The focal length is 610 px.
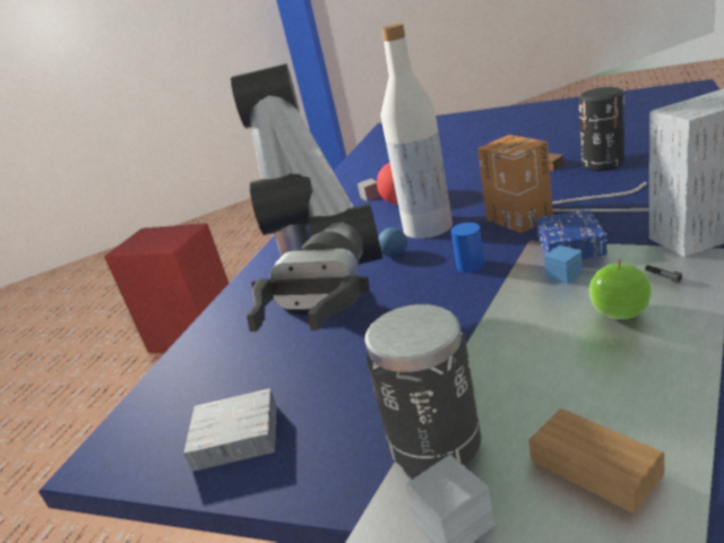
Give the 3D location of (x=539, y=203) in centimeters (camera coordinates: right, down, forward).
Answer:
(25.1, -9.7, 86.8)

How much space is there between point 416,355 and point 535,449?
0.133 m

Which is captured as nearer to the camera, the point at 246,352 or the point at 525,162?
the point at 246,352

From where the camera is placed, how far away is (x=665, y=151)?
0.697 m

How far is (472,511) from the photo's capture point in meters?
0.436

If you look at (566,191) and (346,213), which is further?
(566,191)

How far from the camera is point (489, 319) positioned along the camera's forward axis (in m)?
0.696

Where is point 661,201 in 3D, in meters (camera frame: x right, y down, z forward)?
(0.358, -0.083, 0.733)

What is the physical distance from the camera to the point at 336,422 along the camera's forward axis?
0.600 meters

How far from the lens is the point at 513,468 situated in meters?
0.501

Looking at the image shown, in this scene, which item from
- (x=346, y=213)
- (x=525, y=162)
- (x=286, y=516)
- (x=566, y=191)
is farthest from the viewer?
(x=566, y=191)

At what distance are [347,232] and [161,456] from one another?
30.4cm

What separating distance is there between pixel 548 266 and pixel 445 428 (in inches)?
12.88

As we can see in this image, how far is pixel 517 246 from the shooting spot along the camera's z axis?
840mm

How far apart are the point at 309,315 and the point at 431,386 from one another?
119mm

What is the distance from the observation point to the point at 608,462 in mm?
457

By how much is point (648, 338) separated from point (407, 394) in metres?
0.288

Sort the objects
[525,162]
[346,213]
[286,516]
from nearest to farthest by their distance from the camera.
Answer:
[286,516] < [346,213] < [525,162]

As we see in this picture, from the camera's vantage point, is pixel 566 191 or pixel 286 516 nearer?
pixel 286 516

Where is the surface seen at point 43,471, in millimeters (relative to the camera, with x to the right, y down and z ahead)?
(-1006, 631, 1914)

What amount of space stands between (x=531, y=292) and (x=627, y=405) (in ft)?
0.703

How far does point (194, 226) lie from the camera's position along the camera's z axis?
7.491 ft

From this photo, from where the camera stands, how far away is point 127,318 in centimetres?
273.6
